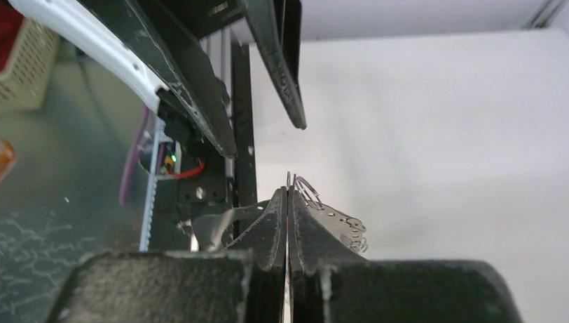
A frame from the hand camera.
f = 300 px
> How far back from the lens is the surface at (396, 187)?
about 0.469 metres
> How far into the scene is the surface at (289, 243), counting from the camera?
about 0.085 metres
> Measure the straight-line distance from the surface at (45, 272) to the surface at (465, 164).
about 0.635 metres
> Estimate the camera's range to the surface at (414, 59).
about 0.612 metres
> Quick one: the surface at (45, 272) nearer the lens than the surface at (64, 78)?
yep
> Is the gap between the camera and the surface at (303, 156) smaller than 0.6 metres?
yep
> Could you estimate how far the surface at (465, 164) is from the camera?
about 0.489 metres
